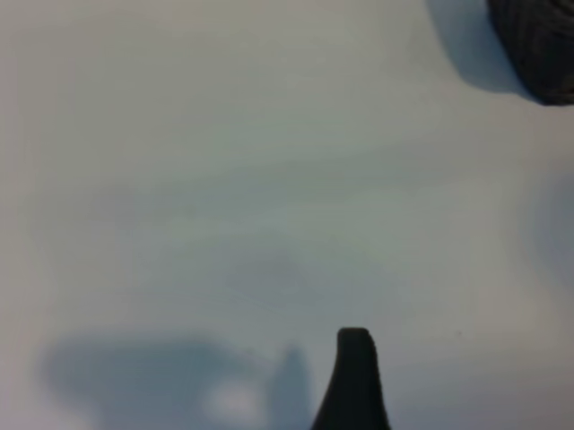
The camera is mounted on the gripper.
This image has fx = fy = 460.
Between the point at 213,120 and the point at 215,249, what's the distance, in centimeters? Leave out the unit. -> 8.7
is the camera less than 40cm away from the point at 228,69
Reply YES or NO. -> YES
Compute the norm of the vector from the point at 447,326 to the point at 244,359. Report lengths in centimeters. Leave out the unit. -> 11.7
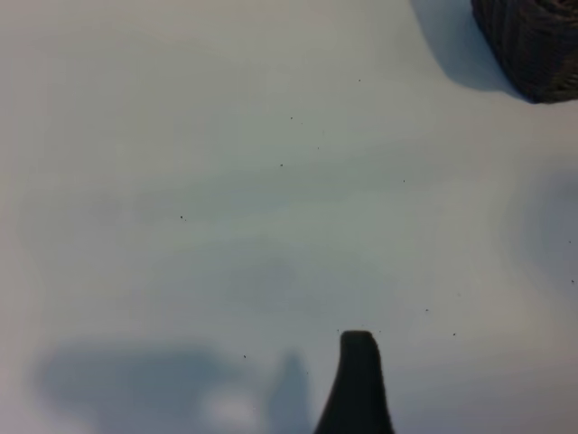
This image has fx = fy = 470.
Between the point at 74,20 and the point at 272,311, what's the distance, in centimeters? Leave out the unit. -> 35.5
is the camera less than 70cm away from the bare table at 227,181
Reply YES or NO. -> YES
Compute the norm of the vector from the bare table at 227,181 to the point at 480,169. Report lengths in centimeters. Leave out the unit. -> 22.0
